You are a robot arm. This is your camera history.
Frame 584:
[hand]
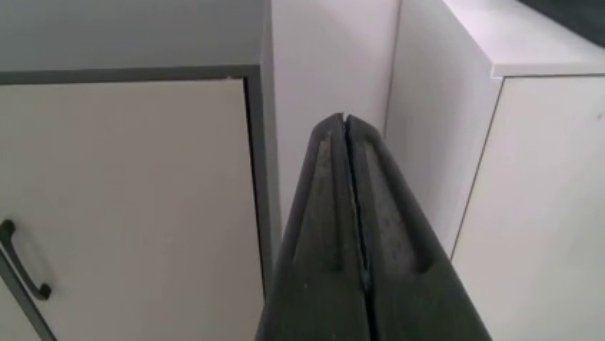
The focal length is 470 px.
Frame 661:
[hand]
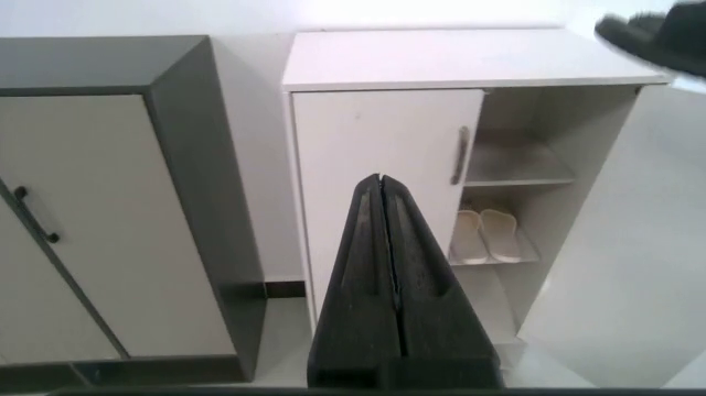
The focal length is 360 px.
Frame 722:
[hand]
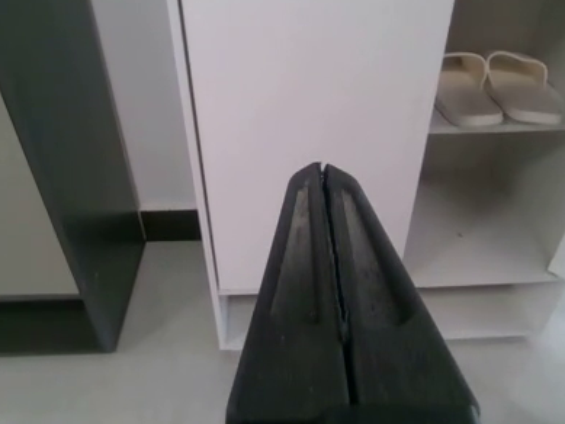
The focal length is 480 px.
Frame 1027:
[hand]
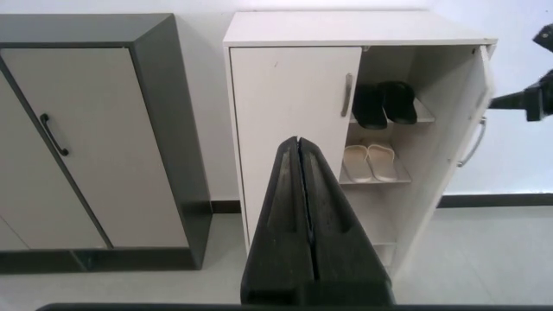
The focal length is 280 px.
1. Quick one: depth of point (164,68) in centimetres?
65.2
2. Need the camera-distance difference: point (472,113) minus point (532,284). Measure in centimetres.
-40.7
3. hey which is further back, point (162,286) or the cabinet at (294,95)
point (162,286)
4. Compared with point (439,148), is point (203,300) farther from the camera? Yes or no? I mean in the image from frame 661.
yes
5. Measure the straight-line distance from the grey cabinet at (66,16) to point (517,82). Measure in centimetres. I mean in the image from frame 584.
38.2
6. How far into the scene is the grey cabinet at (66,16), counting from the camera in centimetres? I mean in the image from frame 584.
41.3
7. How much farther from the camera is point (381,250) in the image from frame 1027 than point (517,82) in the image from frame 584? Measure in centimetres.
55.4
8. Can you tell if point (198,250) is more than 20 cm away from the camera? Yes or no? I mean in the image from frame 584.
yes
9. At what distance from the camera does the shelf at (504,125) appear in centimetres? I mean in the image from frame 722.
55.2
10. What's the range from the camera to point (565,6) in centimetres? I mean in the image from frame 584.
37.6
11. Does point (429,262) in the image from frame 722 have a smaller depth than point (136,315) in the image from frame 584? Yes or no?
no
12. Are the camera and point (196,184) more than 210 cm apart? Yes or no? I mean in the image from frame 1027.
no
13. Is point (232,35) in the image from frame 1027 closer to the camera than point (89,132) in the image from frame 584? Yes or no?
no
